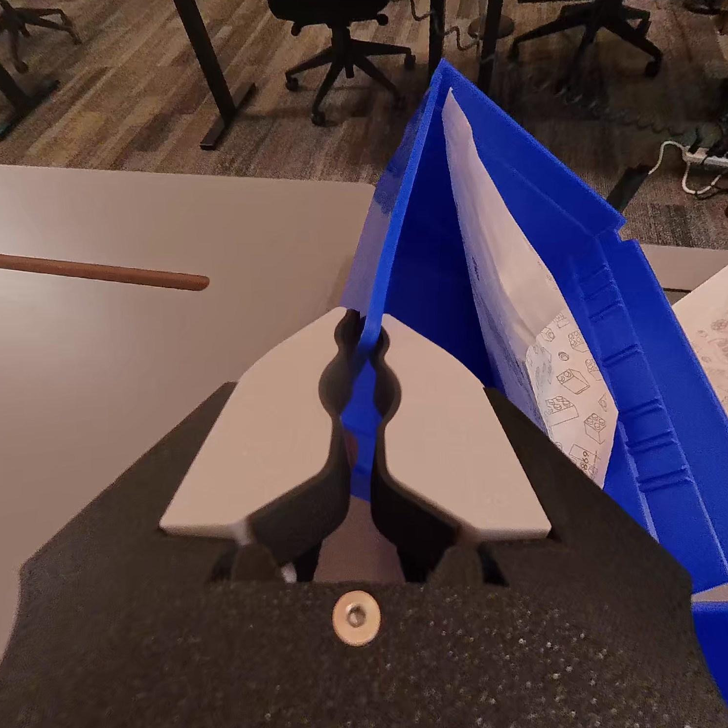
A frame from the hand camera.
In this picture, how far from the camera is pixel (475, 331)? 12.2 inches.
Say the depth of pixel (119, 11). 110.0 inches.
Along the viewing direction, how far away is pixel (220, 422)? 3.3 inches.
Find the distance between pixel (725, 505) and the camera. 7.9 inches.
